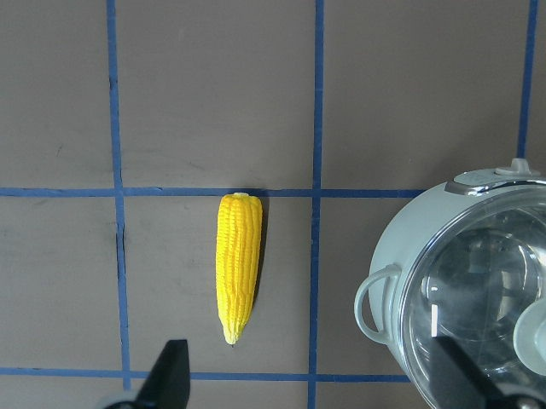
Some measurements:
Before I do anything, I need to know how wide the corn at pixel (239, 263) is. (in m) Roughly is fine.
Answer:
0.05 meters
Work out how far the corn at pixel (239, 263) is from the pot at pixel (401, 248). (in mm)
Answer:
175 millimeters
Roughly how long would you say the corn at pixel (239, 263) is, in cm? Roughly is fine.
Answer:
18 centimeters
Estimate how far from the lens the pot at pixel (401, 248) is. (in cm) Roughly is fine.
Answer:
39 centimeters
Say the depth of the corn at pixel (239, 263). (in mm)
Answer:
442 millimeters
